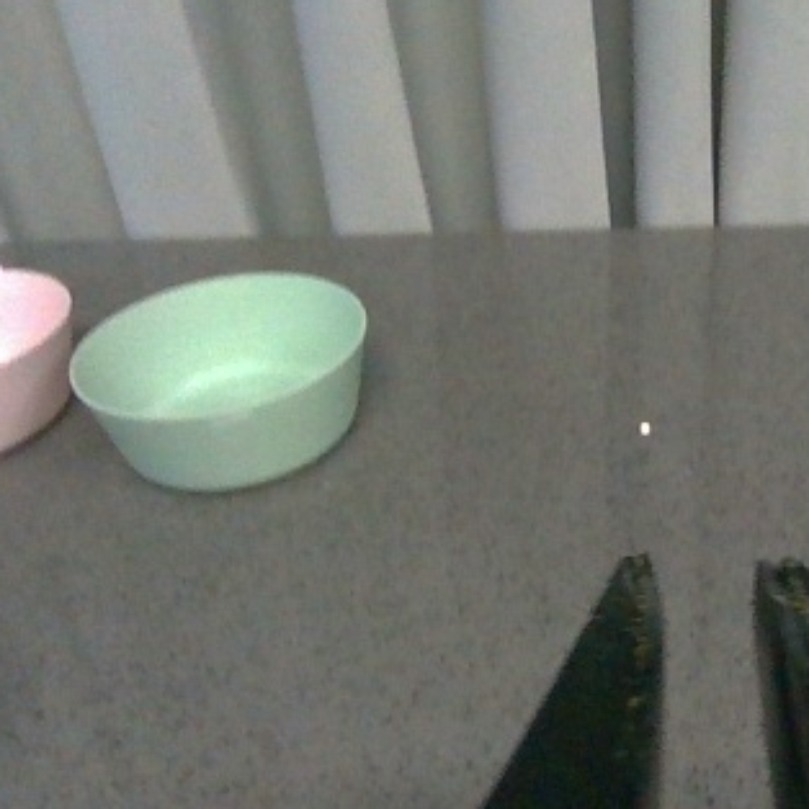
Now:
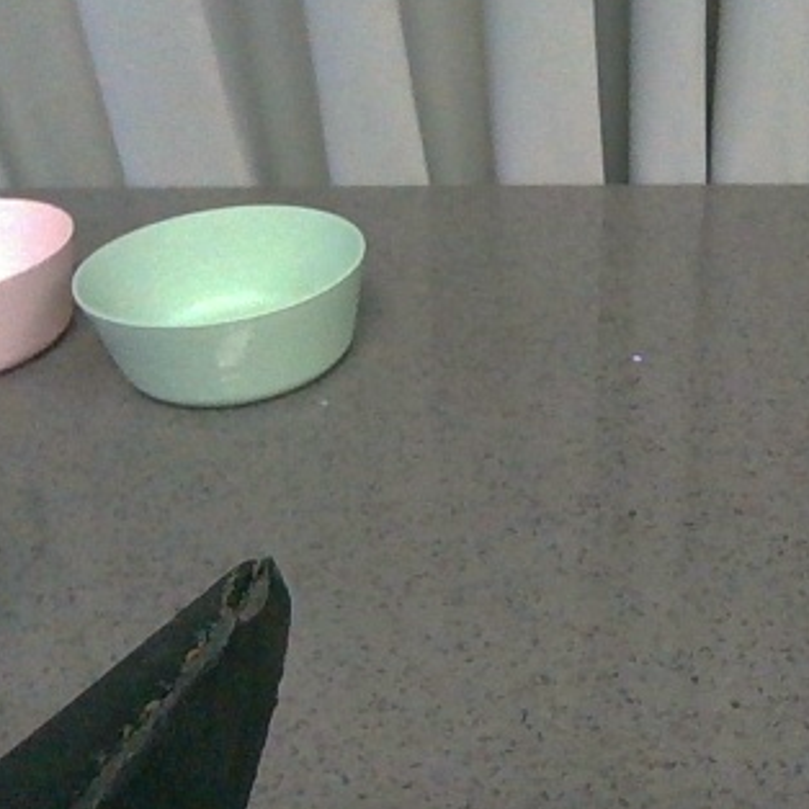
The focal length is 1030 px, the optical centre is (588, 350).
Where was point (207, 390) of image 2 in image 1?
[209, 475]
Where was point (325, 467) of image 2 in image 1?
[329, 560]
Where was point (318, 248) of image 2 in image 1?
[318, 323]
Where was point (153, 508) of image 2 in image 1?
[155, 609]
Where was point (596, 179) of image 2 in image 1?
[602, 222]
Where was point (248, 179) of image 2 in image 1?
[249, 227]
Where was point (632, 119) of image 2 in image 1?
[637, 162]
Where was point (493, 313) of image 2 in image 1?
[498, 378]
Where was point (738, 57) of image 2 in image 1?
[744, 99]
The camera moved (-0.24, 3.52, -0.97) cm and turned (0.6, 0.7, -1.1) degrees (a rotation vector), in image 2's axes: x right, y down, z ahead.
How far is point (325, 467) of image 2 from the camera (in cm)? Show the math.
Match in image 1: (329, 560)
Lens distortion: small
Without the rotation = (329, 560) rotated by (-0.6, -0.7, 1.1) degrees = (311, 567)
Parallax in y = 567 - 467 = 100 px
Pixels from centre = 567 - 350 = 217 px
Depth = (focal length * move down - pixels from centre * move ahead) / parallax = (1030 * 3.52 - 217 * (-0.97)) / 100 = (3625.6 - (-210.49)) / 100 = 3836.09 / 100 = 38.4 cm
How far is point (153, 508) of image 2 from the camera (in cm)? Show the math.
Match in image 1: (155, 609)
Lens distortion: small
Without the rotation = (155, 609) rotated by (-0.6, -0.7, 1.1) degrees = (134, 613)
Parallax in y = 613 - 508 = 105 px
Pixels from centre = 613 - 350 = 263 px
Depth = (focal length * move down - pixels from centre * move ahead) / parallax = (1030 * 3.52 - 263 * (-0.97)) / 105 = (3625.6 - (-255.11)) / 105 = 3880.71 / 105 = 37.0 cm
